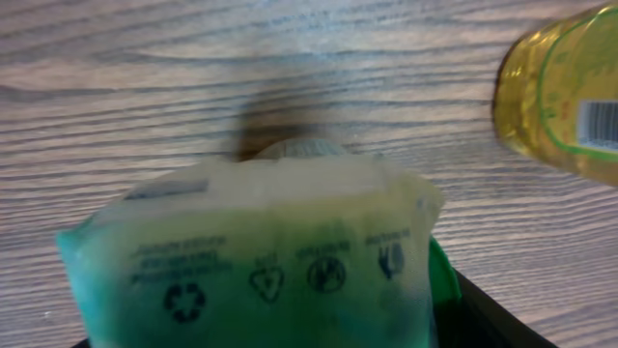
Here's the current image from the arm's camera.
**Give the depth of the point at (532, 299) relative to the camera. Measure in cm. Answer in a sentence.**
In this image, the depth of the point at (532, 299) is roughly 17.7 cm.

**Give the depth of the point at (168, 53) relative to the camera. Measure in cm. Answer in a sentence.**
In this image, the depth of the point at (168, 53) is roughly 13.3 cm.

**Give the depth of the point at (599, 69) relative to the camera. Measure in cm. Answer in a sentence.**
In this image, the depth of the point at (599, 69) is roughly 10.0 cm.

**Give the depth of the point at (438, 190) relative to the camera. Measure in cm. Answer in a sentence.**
In this image, the depth of the point at (438, 190) is roughly 15.7 cm.

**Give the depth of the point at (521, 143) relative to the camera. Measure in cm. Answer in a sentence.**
In this image, the depth of the point at (521, 143) is roughly 13.7 cm.

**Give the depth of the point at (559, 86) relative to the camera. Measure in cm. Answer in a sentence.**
In this image, the depth of the point at (559, 86) is roughly 11.3 cm.

